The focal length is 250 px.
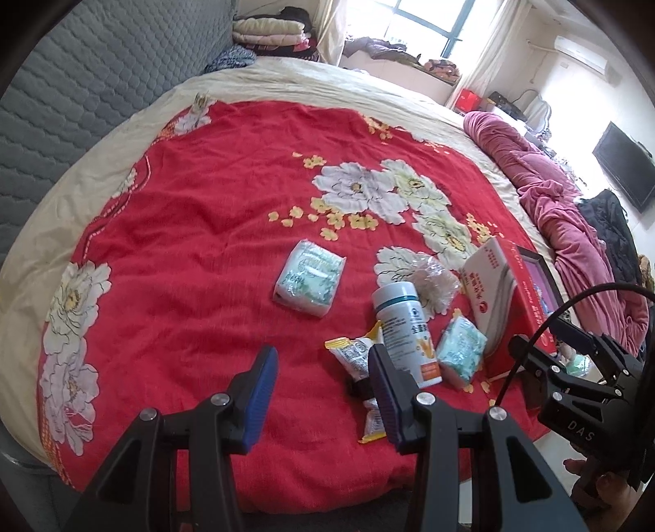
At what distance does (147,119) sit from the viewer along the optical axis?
0.403 m

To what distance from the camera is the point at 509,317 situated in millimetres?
249

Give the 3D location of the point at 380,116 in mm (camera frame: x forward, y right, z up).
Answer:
(698, 191, 577)

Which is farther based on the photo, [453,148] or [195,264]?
[453,148]

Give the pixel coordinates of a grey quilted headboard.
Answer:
(82, 102)

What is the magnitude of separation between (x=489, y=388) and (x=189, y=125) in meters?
0.708

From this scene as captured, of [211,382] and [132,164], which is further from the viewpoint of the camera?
[132,164]

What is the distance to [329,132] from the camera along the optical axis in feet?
1.613

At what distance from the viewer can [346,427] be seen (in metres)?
0.193

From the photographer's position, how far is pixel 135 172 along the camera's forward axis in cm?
30.6

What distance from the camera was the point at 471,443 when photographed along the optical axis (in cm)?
6.3

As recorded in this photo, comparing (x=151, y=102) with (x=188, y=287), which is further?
(x=151, y=102)

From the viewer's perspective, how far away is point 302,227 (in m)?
0.313

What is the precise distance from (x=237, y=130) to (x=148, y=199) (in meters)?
0.258

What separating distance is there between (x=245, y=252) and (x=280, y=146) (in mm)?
265

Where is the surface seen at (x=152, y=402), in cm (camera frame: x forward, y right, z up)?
(15.8, -14.6, -9.9)

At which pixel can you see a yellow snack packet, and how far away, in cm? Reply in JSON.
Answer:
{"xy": [354, 354], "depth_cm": 21.8}

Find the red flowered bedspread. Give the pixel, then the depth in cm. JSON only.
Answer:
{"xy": [197, 229], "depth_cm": 27.5}

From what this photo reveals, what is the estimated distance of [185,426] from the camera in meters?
0.065

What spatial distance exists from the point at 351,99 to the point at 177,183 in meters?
0.754
